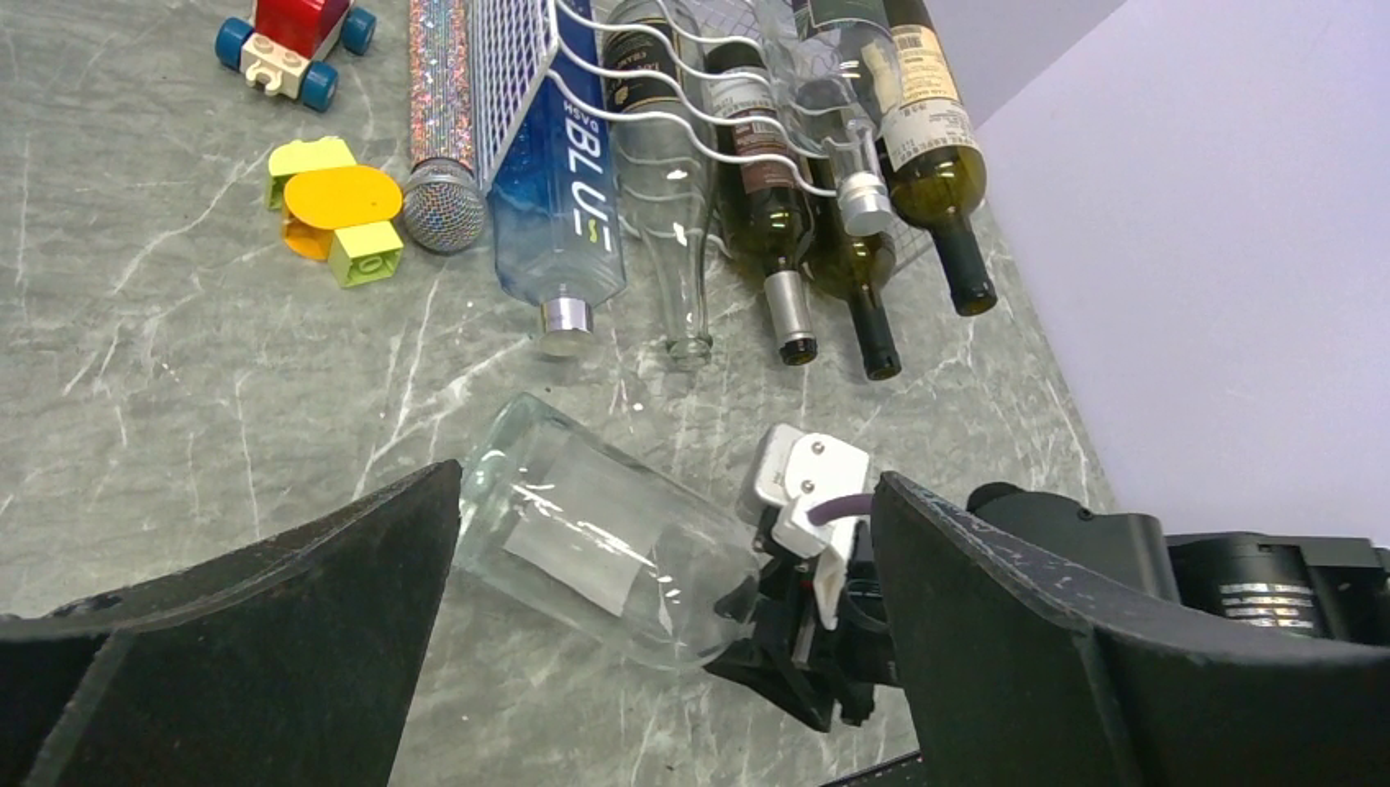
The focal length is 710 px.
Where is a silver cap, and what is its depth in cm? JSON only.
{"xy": [566, 315], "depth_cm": 41.4}
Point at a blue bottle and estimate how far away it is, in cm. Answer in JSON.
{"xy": [553, 200], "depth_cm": 41.7}
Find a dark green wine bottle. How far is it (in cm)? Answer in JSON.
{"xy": [933, 163], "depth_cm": 52.0}
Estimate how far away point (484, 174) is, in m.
0.460
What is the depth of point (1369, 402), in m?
0.640
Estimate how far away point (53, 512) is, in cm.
29.9
